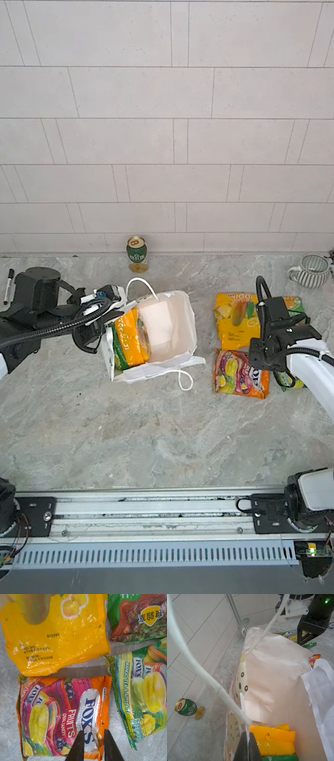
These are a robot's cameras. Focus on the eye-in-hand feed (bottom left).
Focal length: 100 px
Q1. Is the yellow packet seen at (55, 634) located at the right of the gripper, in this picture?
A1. no

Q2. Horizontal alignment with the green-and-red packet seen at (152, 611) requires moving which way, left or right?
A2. Hmm, right.

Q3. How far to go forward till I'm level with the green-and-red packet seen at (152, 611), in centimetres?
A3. I'd say 11 centimetres.

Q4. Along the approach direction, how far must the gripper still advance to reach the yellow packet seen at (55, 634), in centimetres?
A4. Around 8 centimetres to go.

